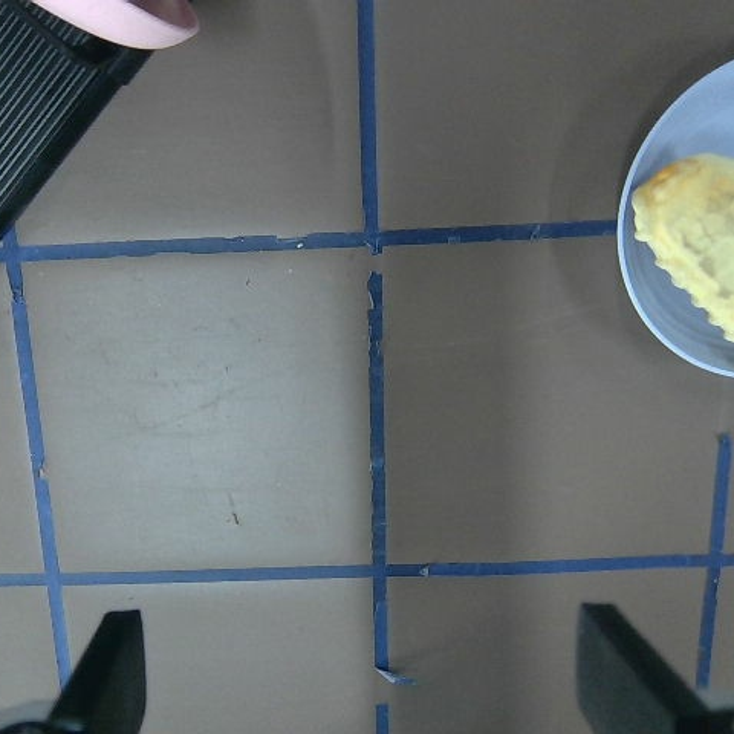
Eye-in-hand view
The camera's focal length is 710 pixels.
With depth held fixed, what translation aligns the gripper with the bread? I need it in centimeters. Return JSON. Use signs: + is left and up. -> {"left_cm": -22.5, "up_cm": 11.2}
Estimate depth: the bread. I need it in centimeters. Return JSON. -> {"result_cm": 41.4}
